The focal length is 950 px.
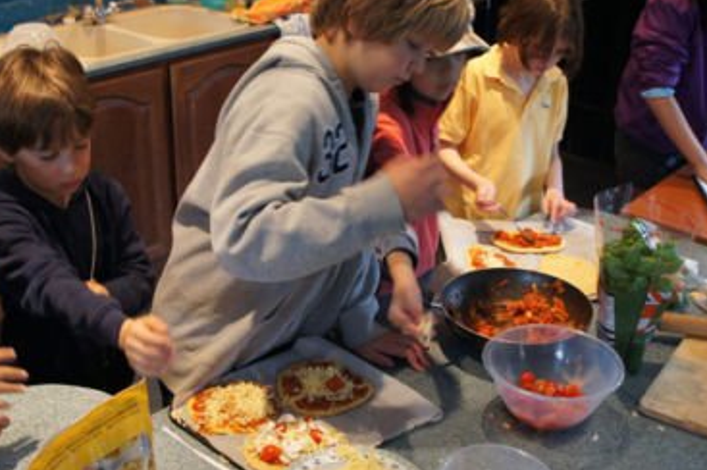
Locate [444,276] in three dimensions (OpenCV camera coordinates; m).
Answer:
(0.18, 0.08, 1.89)

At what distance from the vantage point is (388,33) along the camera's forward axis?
1343 mm

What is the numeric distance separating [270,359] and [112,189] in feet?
1.75

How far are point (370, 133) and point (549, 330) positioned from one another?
43cm

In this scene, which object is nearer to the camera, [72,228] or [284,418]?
[284,418]

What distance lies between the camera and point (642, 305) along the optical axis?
1.51 meters

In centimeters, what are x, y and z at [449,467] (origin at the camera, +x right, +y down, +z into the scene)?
(13, 31, 127)

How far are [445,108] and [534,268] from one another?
52cm

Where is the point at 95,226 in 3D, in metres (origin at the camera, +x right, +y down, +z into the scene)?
(-0.48, -0.02, 1.76)

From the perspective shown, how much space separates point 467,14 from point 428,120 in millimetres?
548

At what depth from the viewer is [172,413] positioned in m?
1.38

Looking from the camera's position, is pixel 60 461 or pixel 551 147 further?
pixel 551 147

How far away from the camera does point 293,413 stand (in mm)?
1393

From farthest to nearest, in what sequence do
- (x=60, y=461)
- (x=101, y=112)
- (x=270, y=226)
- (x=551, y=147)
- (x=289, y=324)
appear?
(x=101, y=112) → (x=551, y=147) → (x=289, y=324) → (x=270, y=226) → (x=60, y=461)

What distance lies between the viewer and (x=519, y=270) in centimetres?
173

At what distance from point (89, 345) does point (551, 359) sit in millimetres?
844

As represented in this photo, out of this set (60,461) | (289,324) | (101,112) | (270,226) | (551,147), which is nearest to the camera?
(60,461)

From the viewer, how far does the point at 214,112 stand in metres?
3.42

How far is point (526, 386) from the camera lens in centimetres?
142

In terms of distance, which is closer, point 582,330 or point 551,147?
point 582,330

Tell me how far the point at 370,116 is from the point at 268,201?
345mm

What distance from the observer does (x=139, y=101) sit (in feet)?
10.4

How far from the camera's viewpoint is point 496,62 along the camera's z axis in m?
2.21
